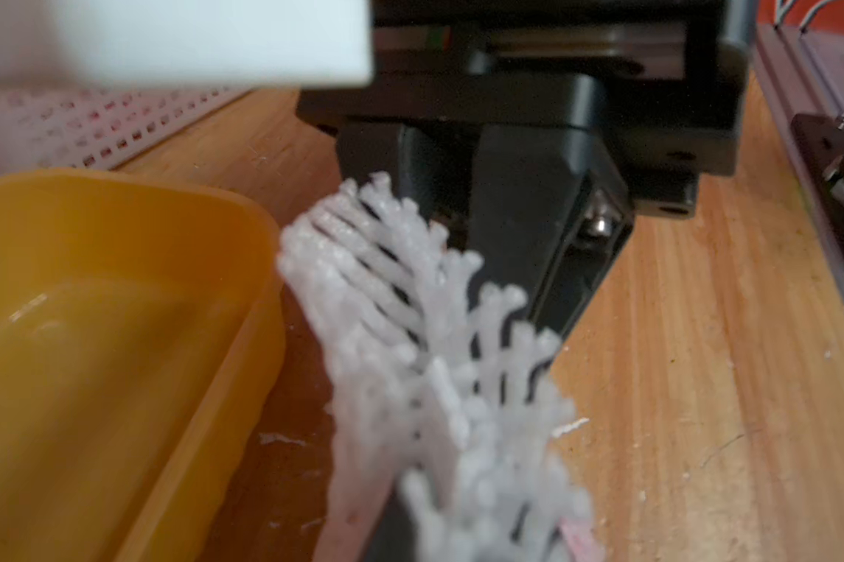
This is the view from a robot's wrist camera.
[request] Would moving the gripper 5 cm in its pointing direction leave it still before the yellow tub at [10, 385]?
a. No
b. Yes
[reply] b. Yes
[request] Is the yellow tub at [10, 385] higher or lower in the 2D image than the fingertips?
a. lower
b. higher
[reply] b. higher
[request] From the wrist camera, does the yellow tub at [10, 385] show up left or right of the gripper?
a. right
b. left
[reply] b. left
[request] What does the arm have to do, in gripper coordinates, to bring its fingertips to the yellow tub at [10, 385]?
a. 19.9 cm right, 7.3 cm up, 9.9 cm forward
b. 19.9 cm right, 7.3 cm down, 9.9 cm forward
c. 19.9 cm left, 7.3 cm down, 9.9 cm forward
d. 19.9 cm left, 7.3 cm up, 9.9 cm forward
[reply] c. 19.9 cm left, 7.3 cm down, 9.9 cm forward
